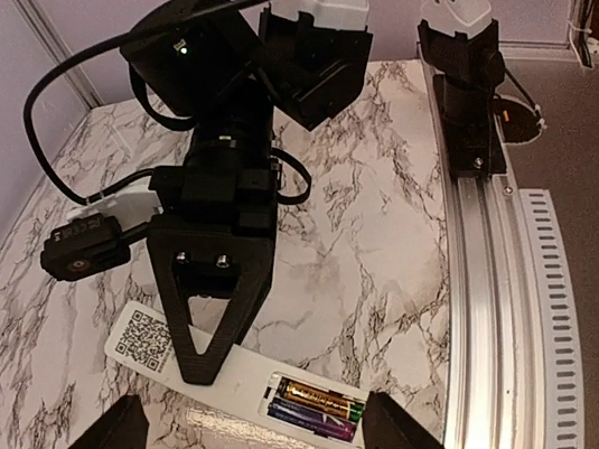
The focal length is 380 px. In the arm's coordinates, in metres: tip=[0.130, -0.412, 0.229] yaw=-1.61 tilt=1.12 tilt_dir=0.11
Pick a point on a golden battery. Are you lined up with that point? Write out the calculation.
Golden battery: at (311, 396)
Spot straight below the gripper: (313, 440)
Error right in the picture ≈ 0.001 m
Error up in the picture ≈ 0.022 m
Picture right, in the arm's axes = (cos(yaw), sin(yaw)) = (cos(-1.61), sin(-1.61)) = (-0.039, -0.999)
Picture up, in the arm's axes = (-sin(yaw), cos(yaw)) = (0.999, -0.039)
Move = error right × picture right + error up × picture up = 0.001 × (-0.039, -0.999) + 0.022 × (0.999, -0.039) = (0.022, -0.002) m
Target = tip + move = (0.130, -0.412) + (0.022, -0.002) = (0.152, -0.414) m
Distance to move = √(0.022² + (-0.002)²) = 0.022 m
Lined up (within 0.02 m)? 0.022 ≥ 0.02, so no
